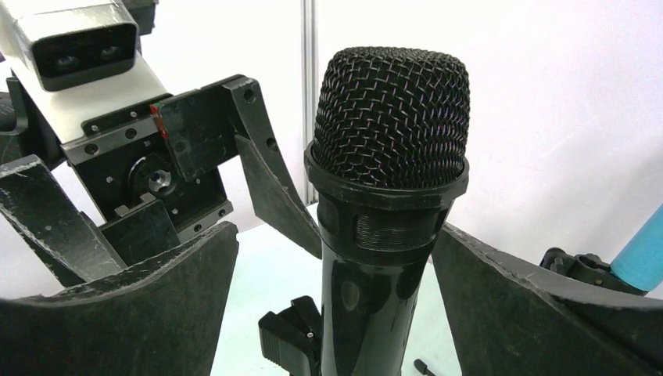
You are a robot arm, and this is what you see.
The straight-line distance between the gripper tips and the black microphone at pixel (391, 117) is 3 inches.
